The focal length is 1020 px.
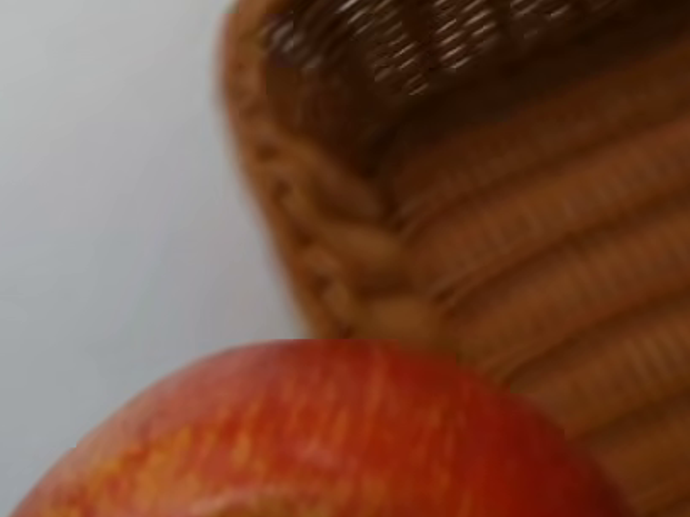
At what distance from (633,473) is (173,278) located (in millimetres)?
142

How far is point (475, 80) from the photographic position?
1.019ft

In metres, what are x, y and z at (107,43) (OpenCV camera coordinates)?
(-0.076, -0.069, 0.331)

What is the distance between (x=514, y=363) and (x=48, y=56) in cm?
17.7

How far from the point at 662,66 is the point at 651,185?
0.04 metres

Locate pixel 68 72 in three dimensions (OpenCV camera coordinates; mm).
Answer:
(-89, -60, 329)

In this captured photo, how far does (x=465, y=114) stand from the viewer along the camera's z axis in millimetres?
309

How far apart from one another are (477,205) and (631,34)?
69 mm

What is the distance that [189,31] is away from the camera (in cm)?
33.0

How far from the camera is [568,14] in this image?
30.6 centimetres

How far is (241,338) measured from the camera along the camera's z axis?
301 millimetres

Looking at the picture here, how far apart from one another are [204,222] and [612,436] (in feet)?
0.44

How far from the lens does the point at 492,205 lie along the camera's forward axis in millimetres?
298

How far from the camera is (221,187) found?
1.035 feet

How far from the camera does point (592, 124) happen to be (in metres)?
0.30

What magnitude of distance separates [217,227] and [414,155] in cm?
6.3

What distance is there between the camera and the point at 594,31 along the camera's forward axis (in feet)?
1.03

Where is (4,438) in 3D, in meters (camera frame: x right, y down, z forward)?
(-0.102, 0.053, 0.298)
